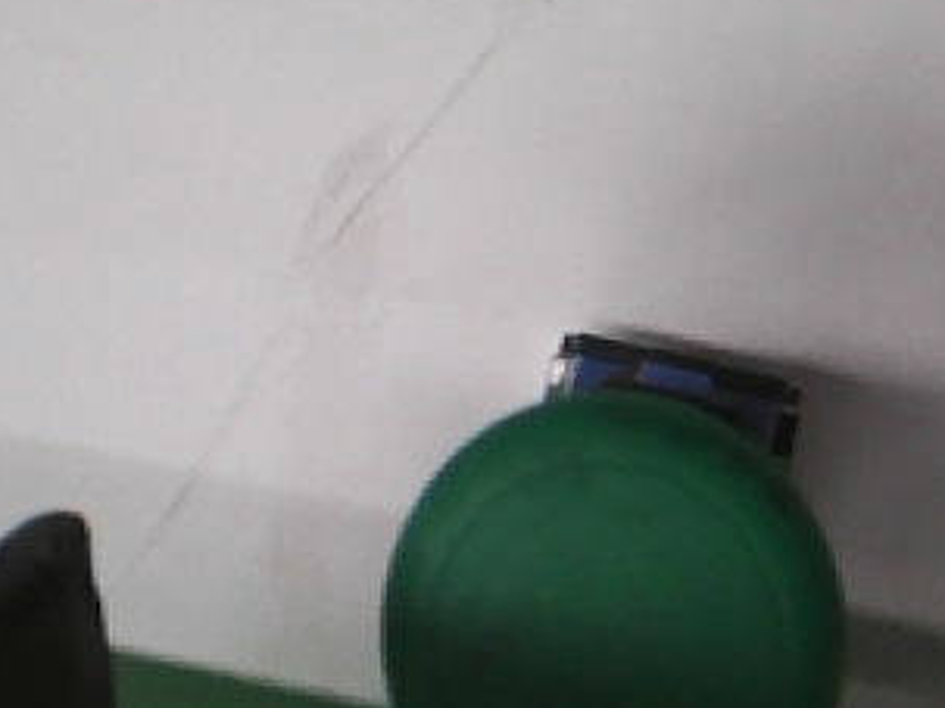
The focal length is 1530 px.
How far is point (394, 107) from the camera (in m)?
0.208
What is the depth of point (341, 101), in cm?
20.9
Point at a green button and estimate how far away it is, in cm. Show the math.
Location: (615, 615)
Edge pixels: (385, 625), (840, 625)
Apparent size = 840 - 385 = 455 px
True size ≈ 3.8 cm
Distance = focal length × true size / apparent size = 1530 × 3.8 / 455 = 12.8 cm
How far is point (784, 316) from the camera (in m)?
0.201
